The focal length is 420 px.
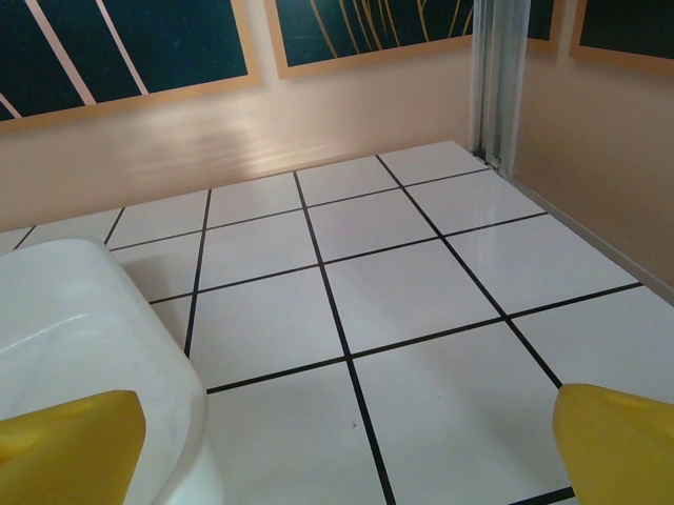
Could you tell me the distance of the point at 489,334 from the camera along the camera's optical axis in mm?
247

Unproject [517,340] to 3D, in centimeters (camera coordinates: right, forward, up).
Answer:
(10.5, 24.0, -4.8)

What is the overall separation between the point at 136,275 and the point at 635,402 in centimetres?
35.6

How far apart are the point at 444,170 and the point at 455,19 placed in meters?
0.168

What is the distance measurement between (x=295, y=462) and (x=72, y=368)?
0.551 feet

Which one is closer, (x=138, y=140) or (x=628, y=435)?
(x=628, y=435)

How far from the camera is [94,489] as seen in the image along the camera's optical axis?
0.076 m

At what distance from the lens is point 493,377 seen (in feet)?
0.726

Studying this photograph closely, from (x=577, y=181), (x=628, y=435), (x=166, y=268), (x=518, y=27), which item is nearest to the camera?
(x=628, y=435)

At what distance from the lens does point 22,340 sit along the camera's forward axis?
0.959 feet

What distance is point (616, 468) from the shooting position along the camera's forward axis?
0.073m

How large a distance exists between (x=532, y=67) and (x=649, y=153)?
0.168 metres

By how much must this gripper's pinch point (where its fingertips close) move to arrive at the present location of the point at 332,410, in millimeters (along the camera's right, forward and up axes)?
(-4, 125, -47)

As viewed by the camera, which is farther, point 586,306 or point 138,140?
point 138,140

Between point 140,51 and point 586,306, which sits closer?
point 586,306

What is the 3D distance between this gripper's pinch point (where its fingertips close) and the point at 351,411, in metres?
0.132

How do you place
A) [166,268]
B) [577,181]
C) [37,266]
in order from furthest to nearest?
1. [577,181]
2. [166,268]
3. [37,266]

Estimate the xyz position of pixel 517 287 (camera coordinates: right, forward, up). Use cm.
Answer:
(12.0, 27.6, -2.0)

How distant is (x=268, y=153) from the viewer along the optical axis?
484 mm

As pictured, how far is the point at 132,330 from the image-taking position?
285mm

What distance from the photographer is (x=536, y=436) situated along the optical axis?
0.192 metres

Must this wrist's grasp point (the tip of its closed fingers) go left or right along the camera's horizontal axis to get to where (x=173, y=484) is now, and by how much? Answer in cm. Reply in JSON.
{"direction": "left", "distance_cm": 5.2}

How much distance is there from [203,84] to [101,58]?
9.7 cm

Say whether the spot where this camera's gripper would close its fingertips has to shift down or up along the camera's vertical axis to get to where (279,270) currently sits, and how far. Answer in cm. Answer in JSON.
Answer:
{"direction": "up", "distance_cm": 2.3}

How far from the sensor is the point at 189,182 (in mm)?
484

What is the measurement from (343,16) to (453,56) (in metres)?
0.133

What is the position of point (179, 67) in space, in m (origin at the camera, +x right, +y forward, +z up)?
(-0.160, 0.422, 0.193)
